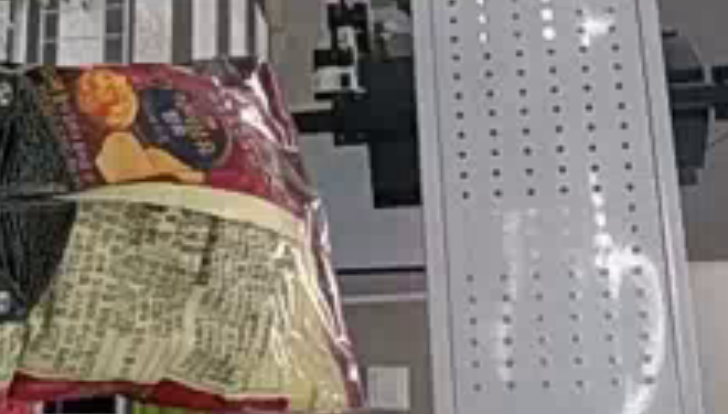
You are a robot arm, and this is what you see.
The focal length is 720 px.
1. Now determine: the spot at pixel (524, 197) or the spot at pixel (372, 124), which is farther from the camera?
Between the spot at pixel (524, 197) and the spot at pixel (372, 124), the greater distance from the camera belongs to the spot at pixel (372, 124).
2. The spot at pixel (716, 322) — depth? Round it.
The spot at pixel (716, 322) sits 2.12 metres from the camera.
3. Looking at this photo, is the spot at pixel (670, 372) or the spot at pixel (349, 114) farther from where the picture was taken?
Of the spot at pixel (670, 372) and the spot at pixel (349, 114), the one with the larger depth is the spot at pixel (349, 114).
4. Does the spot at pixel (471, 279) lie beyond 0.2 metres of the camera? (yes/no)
yes
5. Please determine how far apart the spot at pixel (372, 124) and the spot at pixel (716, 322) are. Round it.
The spot at pixel (372, 124) and the spot at pixel (716, 322) are 1.27 metres apart.
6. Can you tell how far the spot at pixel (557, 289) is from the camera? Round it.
The estimated depth of the spot at pixel (557, 289) from the camera is 0.53 metres.
